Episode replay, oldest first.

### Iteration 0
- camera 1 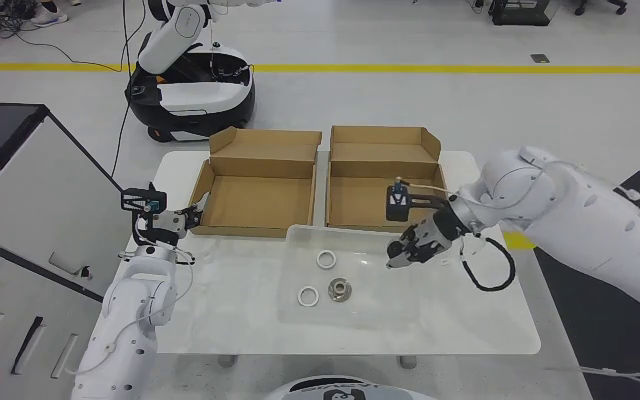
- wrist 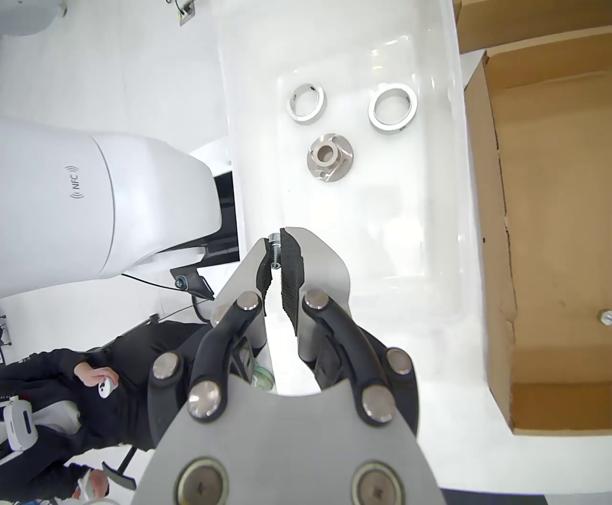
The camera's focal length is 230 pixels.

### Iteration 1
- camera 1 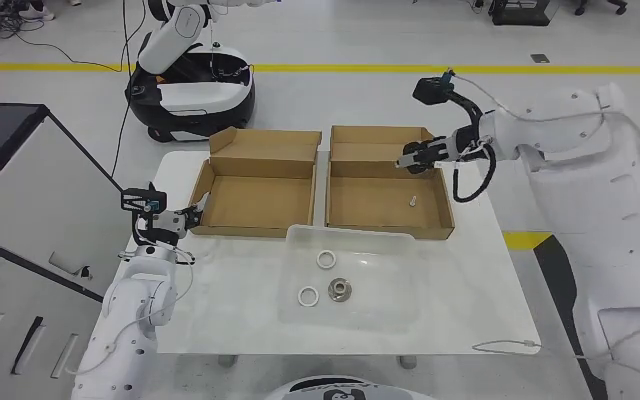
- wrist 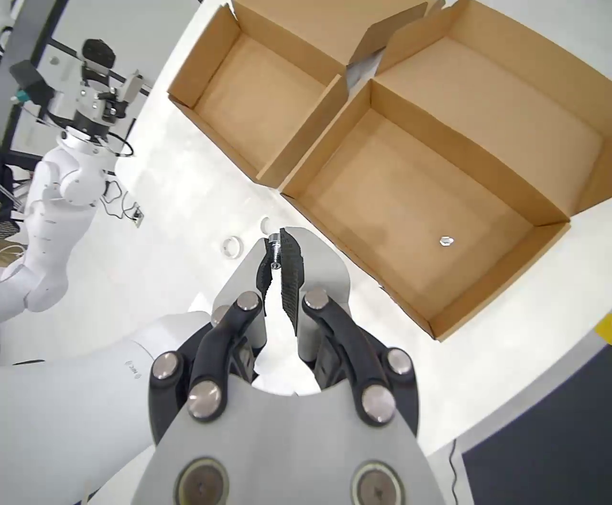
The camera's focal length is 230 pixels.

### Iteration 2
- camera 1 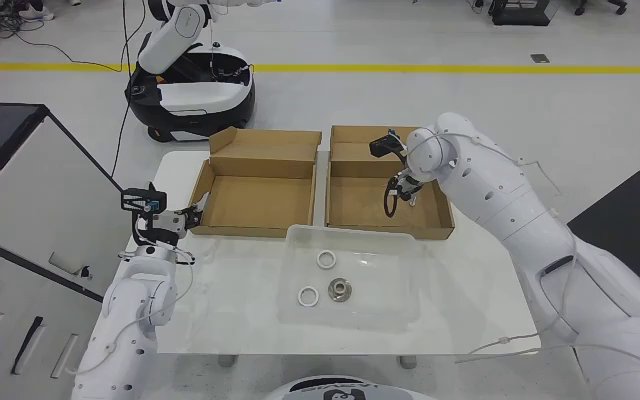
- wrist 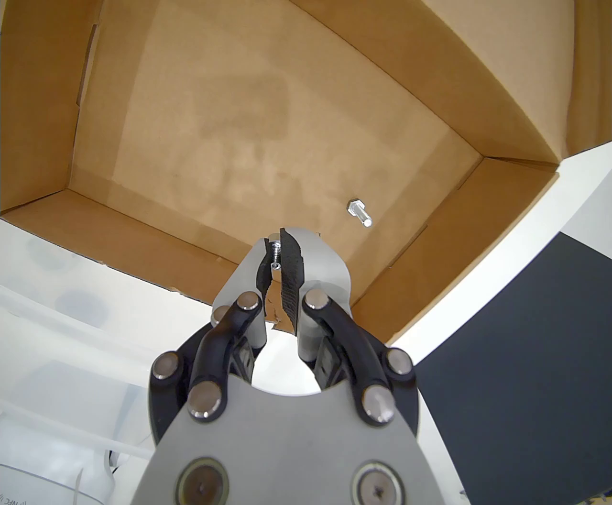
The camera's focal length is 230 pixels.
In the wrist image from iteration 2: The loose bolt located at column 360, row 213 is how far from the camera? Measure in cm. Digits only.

18.6

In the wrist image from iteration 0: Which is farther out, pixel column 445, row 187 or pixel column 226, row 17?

pixel column 226, row 17

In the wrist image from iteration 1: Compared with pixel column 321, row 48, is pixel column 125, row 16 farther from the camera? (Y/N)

Y

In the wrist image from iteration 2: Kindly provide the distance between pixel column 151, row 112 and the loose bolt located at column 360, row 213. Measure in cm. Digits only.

17.7

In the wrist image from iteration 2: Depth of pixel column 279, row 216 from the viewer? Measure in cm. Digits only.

20.9

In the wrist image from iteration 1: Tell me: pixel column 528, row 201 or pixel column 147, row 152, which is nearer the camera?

pixel column 528, row 201

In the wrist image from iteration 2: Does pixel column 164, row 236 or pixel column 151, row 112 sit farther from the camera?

pixel column 164, row 236

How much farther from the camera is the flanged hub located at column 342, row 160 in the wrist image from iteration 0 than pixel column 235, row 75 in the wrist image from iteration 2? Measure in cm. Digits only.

10.1

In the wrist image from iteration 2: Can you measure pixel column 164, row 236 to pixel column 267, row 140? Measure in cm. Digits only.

12.5

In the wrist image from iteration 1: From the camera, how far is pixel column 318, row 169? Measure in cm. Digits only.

40.6

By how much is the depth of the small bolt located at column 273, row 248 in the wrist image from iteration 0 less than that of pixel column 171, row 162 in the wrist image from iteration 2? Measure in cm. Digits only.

5.7

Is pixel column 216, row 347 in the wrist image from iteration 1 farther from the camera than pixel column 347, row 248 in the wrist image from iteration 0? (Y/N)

N

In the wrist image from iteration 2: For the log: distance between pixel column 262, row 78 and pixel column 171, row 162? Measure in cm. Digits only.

9.6

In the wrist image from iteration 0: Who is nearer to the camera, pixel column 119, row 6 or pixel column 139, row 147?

pixel column 139, row 147

